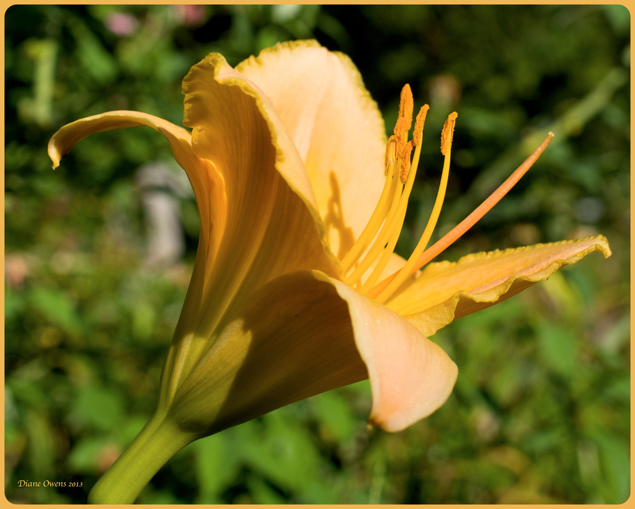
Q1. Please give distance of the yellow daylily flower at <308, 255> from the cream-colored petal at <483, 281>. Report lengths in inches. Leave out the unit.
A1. 1.7

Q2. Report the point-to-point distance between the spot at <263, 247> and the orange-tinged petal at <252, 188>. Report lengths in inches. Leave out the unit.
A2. 0.5

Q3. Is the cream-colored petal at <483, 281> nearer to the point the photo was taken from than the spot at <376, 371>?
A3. No.

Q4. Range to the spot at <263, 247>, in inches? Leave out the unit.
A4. 5.7

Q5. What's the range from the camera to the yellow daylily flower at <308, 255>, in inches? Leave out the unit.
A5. 5.5

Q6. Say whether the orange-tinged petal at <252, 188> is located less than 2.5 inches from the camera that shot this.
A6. No.

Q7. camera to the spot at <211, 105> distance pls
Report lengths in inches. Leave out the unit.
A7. 5.6

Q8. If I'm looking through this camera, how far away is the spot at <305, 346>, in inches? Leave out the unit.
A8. 5.5

